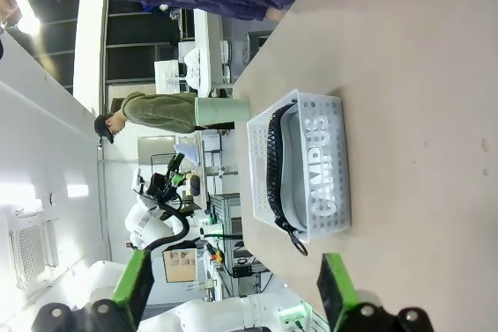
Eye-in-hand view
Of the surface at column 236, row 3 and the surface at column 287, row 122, the surface at column 287, row 122 is lower.
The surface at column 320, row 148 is 40 mm above the table.
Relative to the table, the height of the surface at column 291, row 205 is 81 mm.
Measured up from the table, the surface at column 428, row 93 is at 0 mm.
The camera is 249 mm above the table.
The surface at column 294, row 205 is 79 mm above the table.
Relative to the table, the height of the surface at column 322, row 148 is 37 mm.
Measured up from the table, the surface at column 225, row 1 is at 122 mm.
